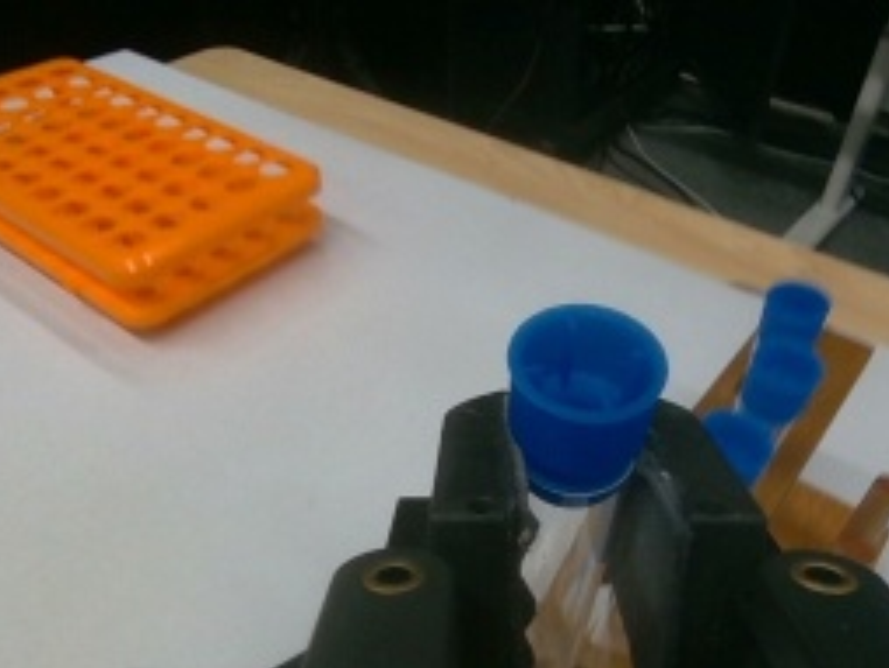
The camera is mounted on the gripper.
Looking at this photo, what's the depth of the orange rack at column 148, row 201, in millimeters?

It's about 373 millimeters away.

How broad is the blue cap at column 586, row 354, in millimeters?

Approximately 15 millimeters.

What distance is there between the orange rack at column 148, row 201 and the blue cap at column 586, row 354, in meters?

Roughly 0.353 meters.

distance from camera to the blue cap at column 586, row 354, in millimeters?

About 85 millimeters.

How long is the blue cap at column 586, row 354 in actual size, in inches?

I'd put the blue cap at column 586, row 354 at 0.9 inches.

